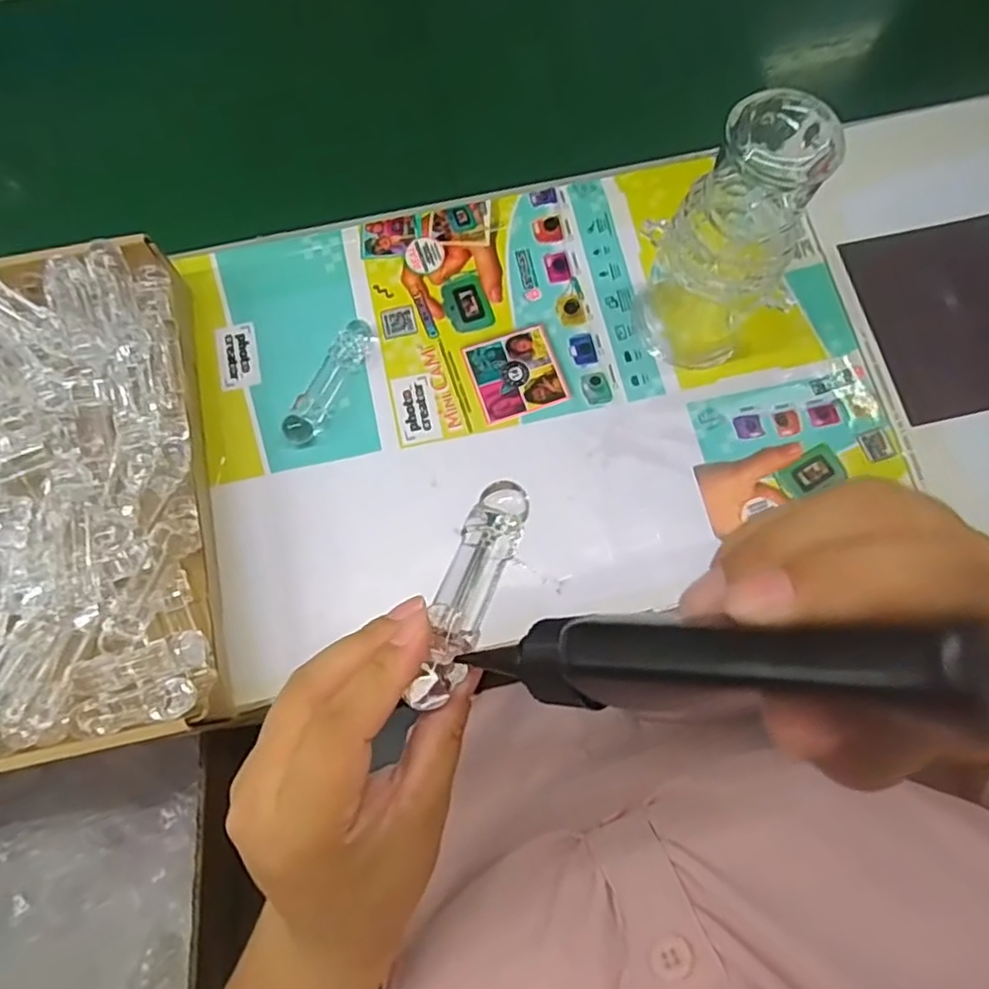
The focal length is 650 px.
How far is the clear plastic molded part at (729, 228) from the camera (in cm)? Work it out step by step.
Endpoints: (789, 89), (672, 366)
Actual size ~ 17.7 cm
Size in the image = sqrt((789 - 672)**2 + (366 - 89)**2) = 301 px
Depth = focal length * actual size / size in the image = 650 * 17.7 / 301 = 38.2 cm
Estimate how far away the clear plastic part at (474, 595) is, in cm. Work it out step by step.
Endpoints: (512, 482), (419, 712)
Actual size ~ 9.3 cm
Size in the image = sqrt((512 - 419)**2 + (712 - 482)**2) = 248 px
Depth = focal length * actual size / size in the image = 650 * 9.3 / 248 = 24.4 cm
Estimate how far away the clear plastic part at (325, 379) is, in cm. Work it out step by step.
Endpoints: (366, 322), (290, 443)
Actual size ~ 9.8 cm
Size in the image = sqrt((366 - 290)**2 + (443 - 322)**2) = 143 px
Depth = focal length * actual size / size in the image = 650 * 9.8 / 143 = 44.5 cm
